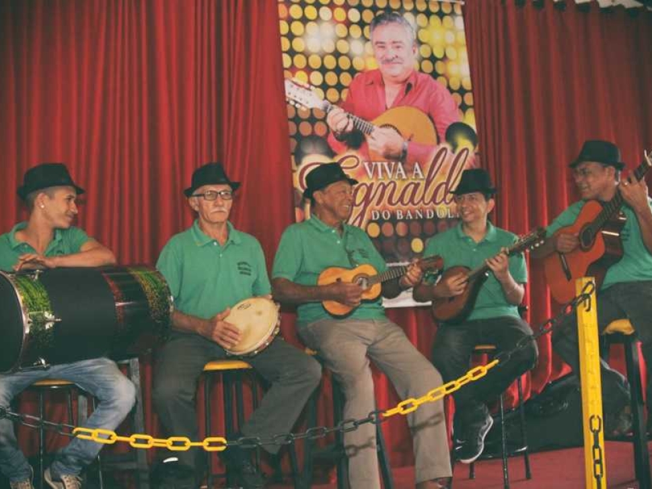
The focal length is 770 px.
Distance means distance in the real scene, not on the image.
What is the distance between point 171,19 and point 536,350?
2.93m

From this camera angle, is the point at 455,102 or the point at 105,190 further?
the point at 455,102

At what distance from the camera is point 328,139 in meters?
4.99

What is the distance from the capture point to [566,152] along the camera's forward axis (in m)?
5.71

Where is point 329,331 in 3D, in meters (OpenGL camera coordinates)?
(0.02, -0.45, -4.00)

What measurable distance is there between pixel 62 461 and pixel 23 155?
71.3 inches

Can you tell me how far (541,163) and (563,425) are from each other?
6.07ft

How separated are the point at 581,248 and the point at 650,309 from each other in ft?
1.60

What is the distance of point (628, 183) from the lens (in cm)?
399

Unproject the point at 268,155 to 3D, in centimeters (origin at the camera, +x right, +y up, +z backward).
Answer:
(-36, 57, -490)

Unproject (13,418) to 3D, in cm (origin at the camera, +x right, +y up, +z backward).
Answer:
(-121, -68, -301)

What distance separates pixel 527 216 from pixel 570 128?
0.81 metres

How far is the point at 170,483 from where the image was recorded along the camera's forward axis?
142 inches

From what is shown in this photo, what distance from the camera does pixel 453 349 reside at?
4.26 meters

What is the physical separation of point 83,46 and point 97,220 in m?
1.03

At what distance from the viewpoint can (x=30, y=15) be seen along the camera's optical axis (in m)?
4.50

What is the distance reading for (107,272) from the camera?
11.7 ft

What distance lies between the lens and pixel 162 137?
4643mm

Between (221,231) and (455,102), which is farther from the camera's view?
(455,102)

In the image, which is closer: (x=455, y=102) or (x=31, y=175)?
(x=31, y=175)

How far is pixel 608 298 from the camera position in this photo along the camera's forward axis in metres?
4.26
